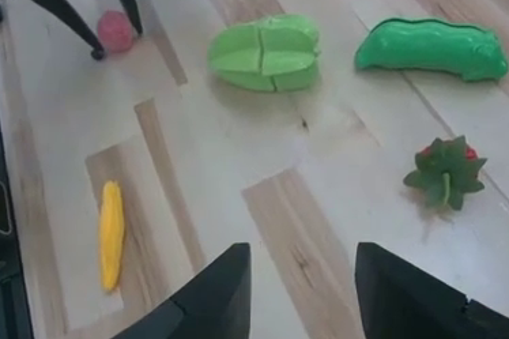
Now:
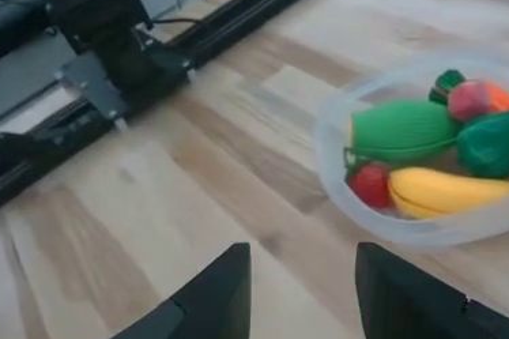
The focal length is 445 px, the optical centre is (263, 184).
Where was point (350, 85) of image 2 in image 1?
out of view
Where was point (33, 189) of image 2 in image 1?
out of view
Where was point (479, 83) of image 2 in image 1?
out of view
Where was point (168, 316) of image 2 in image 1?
on the gripper
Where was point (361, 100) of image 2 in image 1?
out of view
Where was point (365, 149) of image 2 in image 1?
out of view
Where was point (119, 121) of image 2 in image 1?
out of view
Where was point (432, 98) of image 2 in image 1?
out of view
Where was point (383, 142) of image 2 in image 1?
out of view
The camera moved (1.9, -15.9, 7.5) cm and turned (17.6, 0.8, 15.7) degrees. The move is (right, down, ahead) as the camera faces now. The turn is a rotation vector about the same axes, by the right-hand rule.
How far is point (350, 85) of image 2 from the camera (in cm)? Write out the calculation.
Match in image 1: out of view, so can't triangulate
Depth ≈ 45.9 cm
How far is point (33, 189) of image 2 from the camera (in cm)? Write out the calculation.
Match in image 1: out of view, so can't triangulate
Depth ≈ 50.6 cm
